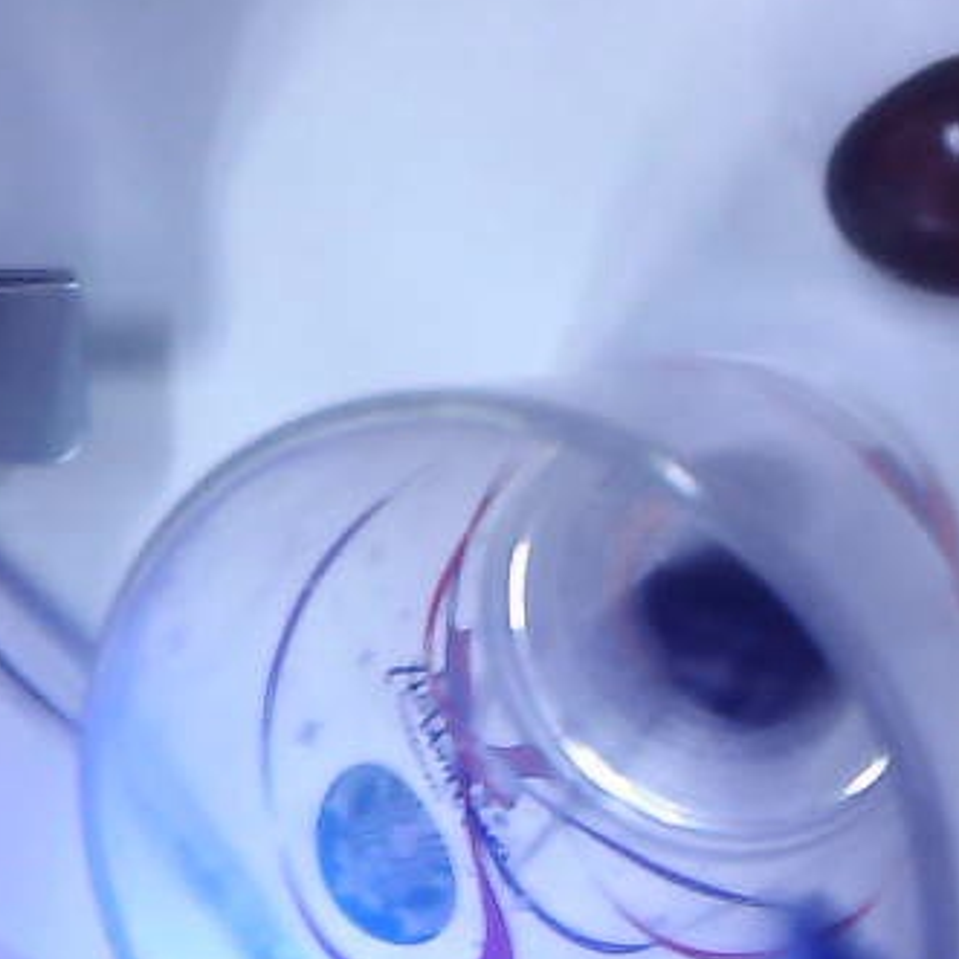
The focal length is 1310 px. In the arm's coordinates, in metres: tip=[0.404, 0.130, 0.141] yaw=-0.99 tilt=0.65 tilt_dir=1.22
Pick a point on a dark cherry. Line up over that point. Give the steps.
Dark cherry: pixel (731, 638)
Going straight down, the gripper lands at: (721, 629)
Offset right in the image: about 0.002 m
Offset up in the image: about -0.001 m
Image right, in the arm's axes = (cos(yaw), sin(yaw)) = (cos(-0.99), sin(-0.99)) = (0.549, -0.836)
Image up, in the arm's axes = (-sin(yaw), cos(yaw)) = (0.836, 0.549)
Move = offset right * image right + offset up * image up = 0.002 * (0.549, -0.836) + (-0.001) * (0.836, 0.549) = (0.000, -0.002) m
Target = tip + move = (0.404, 0.130) + (0.000, -0.002) = (0.404, 0.128) m
Distance to move = sqrt(0.000^2 + (-0.002)^2) = 0.002 m
Already lined up (within 0.02 m)? 0.002 < 0.02, so yes
